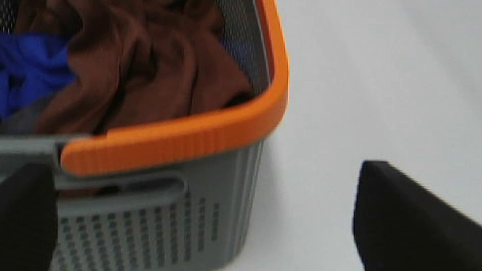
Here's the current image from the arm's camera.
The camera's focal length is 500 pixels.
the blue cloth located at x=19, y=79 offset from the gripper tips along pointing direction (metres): 0.337
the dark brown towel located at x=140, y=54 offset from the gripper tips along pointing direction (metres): 0.322
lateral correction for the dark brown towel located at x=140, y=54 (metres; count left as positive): +0.052
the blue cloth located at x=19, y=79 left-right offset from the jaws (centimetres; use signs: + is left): +16.9
